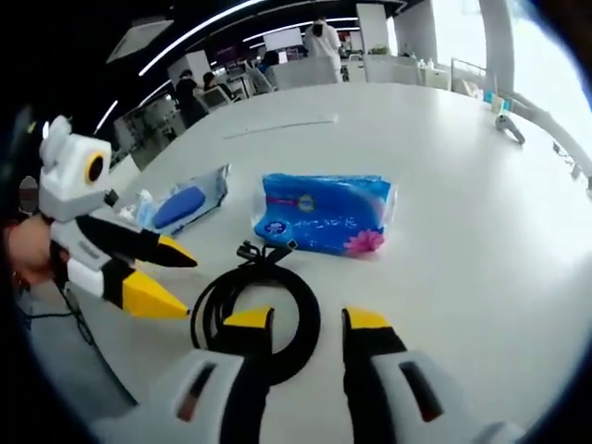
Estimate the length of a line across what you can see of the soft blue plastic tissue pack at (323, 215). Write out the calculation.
True span ≈ 7.7 cm
Opposite edges: (323, 253), (325, 176)
Span in the image = √((325 − 323)² + (253 − 176)²) = 77 px
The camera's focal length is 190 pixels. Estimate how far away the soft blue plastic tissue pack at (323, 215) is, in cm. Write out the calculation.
Depth = focal length × true span ÷ span in the image = 190 × 7.7 ÷ 77 = 19.0 cm
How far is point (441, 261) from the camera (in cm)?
14.5
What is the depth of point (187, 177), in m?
0.363
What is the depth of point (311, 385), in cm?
10.5
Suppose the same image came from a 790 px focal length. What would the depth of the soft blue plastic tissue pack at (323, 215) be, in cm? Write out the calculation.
Depth = focal length × true span ÷ span in the image = 790 × 7.7 ÷ 77 = 79.0 cm
